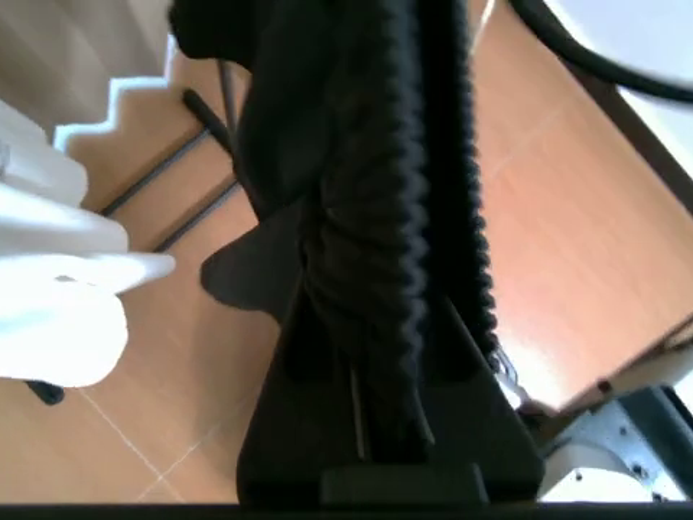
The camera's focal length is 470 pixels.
1. Check: the spot at (129,83) nearer than 700 millimetres to camera?
nope
2. Check: the spot at (182,399) nearer than 900 millimetres to camera?
nope
3. Check: the spot at (31,406) nearer than 2000 millimetres to camera?
yep
